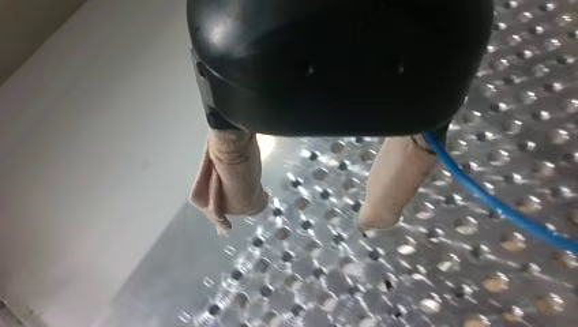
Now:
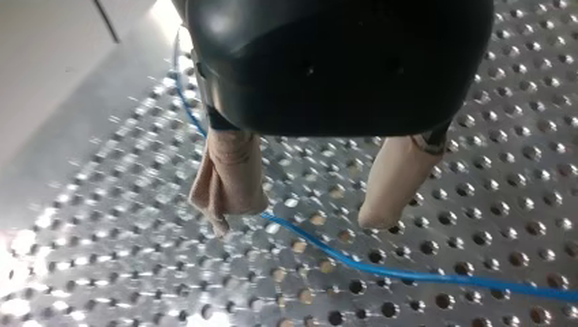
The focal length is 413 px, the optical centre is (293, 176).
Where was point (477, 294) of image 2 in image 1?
out of view
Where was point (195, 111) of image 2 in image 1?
hidden
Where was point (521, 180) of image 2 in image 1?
out of view
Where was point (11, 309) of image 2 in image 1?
out of view
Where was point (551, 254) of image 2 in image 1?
out of view
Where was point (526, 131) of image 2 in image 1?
out of view
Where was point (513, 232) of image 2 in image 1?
out of view
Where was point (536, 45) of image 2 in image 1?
out of view
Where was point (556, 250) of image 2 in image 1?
out of view
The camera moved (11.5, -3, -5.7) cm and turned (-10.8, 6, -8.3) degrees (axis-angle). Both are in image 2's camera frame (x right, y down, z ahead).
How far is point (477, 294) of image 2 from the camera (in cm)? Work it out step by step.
Match in image 1: out of view, so can't triangulate
Estimated depth ≈ 21.4 cm
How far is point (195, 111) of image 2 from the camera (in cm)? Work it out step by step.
Match in image 1: hidden, so can't triangulate
Estimated depth ≈ 28.9 cm
